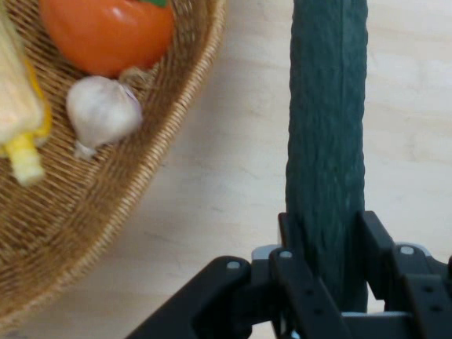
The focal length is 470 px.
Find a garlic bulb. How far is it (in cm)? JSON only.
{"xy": [103, 110], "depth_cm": 31.1}
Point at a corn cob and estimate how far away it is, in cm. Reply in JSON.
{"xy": [25, 110], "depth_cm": 30.3}
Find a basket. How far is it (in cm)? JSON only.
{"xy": [60, 224], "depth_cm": 33.3}
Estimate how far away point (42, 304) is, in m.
0.273
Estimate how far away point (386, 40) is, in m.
0.422
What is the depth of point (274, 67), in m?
0.398
